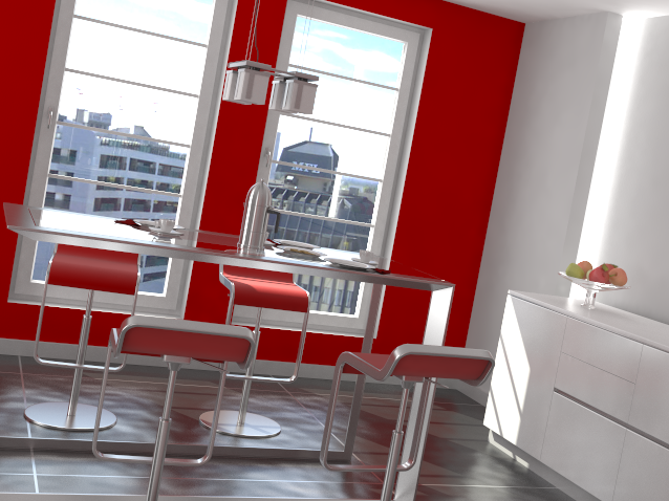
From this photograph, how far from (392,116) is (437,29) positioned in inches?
25.5

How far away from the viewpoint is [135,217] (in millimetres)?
5748

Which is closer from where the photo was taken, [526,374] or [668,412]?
[668,412]

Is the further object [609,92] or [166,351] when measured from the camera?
[609,92]

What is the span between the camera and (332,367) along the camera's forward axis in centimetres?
618

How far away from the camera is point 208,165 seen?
5.77 meters

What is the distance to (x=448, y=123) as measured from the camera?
623 cm

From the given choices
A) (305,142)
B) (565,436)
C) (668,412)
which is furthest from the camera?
(305,142)

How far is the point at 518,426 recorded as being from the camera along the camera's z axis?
493cm

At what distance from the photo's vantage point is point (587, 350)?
4.45 meters

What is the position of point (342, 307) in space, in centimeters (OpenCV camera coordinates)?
(6, 38, 629)

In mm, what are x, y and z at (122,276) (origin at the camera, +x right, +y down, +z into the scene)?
(-963, 116, 4338)

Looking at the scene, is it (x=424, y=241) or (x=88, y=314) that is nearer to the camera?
(x=88, y=314)

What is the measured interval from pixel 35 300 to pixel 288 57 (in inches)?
83.6

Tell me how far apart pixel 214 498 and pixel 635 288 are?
2.77 m

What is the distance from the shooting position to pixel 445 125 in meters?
6.22

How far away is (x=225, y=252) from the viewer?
351cm

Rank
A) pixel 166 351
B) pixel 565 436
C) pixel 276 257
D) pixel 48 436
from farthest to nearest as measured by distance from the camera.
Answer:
pixel 565 436 > pixel 48 436 > pixel 276 257 > pixel 166 351

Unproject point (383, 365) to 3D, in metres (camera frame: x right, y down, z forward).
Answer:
(0.17, 0.40, 3.22)

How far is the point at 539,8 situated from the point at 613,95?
73 cm

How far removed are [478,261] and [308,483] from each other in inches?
108

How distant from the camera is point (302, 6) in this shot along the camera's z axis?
589 centimetres

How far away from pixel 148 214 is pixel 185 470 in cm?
213
